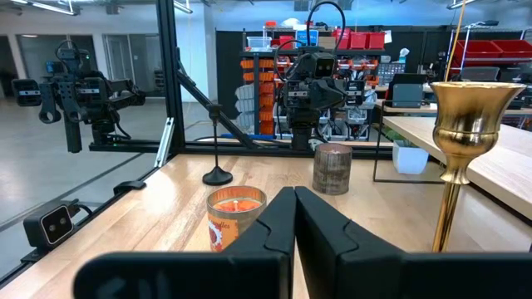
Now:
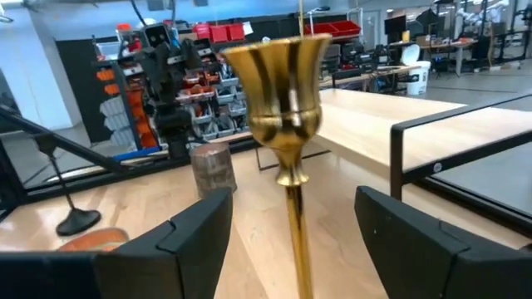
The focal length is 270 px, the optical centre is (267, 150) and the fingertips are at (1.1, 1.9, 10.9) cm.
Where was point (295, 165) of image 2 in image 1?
[462, 169]
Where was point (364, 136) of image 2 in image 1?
[514, 174]
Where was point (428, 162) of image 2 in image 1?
out of view
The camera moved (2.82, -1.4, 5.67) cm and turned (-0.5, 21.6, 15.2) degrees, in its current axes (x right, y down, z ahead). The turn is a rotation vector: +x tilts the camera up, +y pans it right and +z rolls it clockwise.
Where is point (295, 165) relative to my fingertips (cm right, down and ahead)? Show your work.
Match in image 1: (462, 169)
Lens distortion: small, but the point shifts too little to triangulate reliably
Depth ≈ 9.0 cm
Right of the camera = (x − centre x) × depth / focal length = (295 − 267) × 9.0 / 270 = 0.9 cm
Down from the camera = (y − centre y) × depth / focal length = (165 − 150) × 9.0 / 270 = 0.5 cm
From the fingertips = (right, down, depth) − fingertips = (0.9, 0.5, 9.0) − (1.1, 1.9, 10.9) = (-0.2, -1.4, -1.9) cm
Would the fingertips close on that exact spot? no
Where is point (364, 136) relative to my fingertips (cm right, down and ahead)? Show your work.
Match in image 1: (514, 174)
Lens distortion: small
Corrected for the turn = (514, 174) rotated by (0.5, -21.6, -15.2) degrees = (369, 127)
Shift in y = 127 − 136 = -9 px, too small to triangulate
Depth ≈ 27.2 cm
Right of the camera = (x − centre x) × depth / focal length = (364 − 267) × 27.2 / 270 = 9.8 cm
Down from the camera = (y − centre y) × depth / focal length = (136 − 150) × 27.2 / 270 = -1.4 cm
From the fingertips = (right, down, depth) − fingertips = (9.8, -1.4, 27.2) − (1.1, 1.9, 10.9) = (8.7, -3.3, 16.3) cm
Would the fingertips close on that exact spot? no
